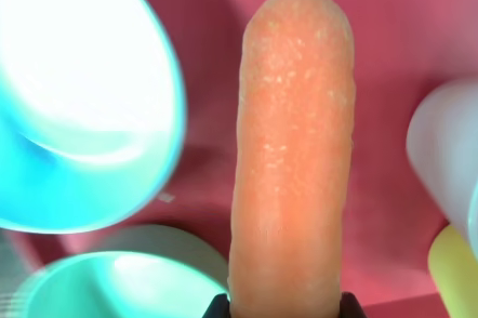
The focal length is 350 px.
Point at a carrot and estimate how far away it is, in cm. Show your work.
Pixel: (295, 111)
Edge pixels: (235, 184), (346, 190)
Apparent size = √((346 - 235)² + (190 - 184)²) = 111 px
Physical size ≈ 2.4 cm
Distance = focal length × physical size / apparent size = 350 × 2.4 / 111 = 7.6 cm
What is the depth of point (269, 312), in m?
0.074
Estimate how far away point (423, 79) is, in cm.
18.0
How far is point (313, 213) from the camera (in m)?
0.073
